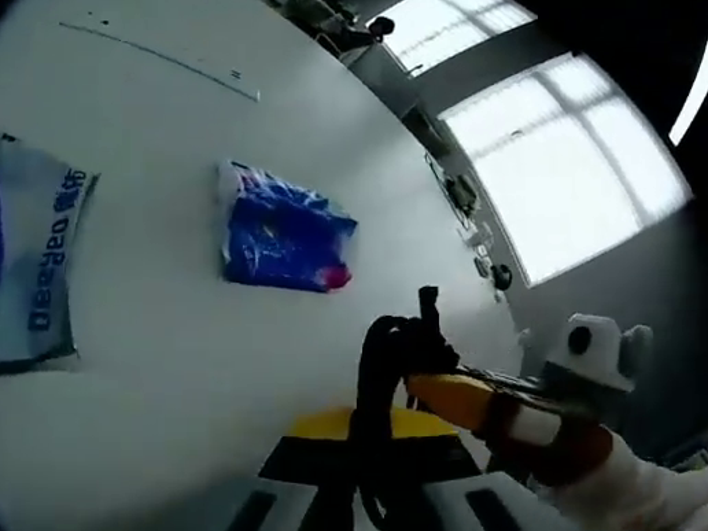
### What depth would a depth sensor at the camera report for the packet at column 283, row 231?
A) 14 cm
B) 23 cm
B)

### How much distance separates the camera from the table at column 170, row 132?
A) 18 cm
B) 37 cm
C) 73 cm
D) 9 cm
A)

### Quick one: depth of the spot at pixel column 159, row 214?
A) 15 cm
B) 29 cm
A)

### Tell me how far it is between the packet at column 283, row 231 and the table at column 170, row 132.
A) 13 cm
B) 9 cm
A)

